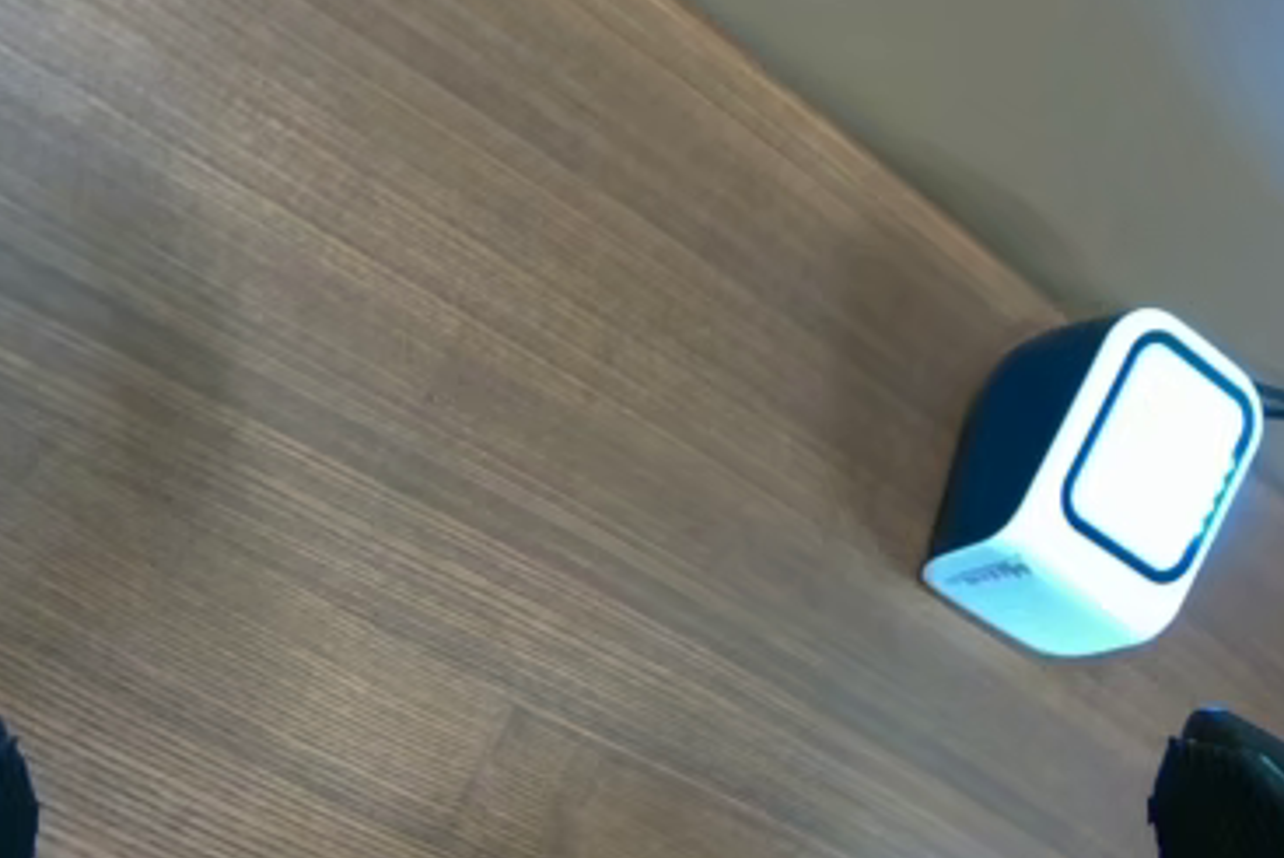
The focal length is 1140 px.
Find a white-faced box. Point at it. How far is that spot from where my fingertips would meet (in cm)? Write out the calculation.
Where the fingertips would meet: pixel (588, 776), depth ≈ 9.5 cm
White-faced box: pixel (1107, 446), depth ≈ 42.5 cm
Forward = object depth - fingertip depth = 42.5 - 9.5 = 33.0 cm
Right of the fingertips ≈ 19.2 cm
Down from the fingertips ≈ -0.7 cm
Straight-line distance = √(forward² + right² + down²) = √(33.0² + 19.2² + (-0.7)²) = 38.2 cm
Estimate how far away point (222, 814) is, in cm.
32.7
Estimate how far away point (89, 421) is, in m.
0.336
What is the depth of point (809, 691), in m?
0.427
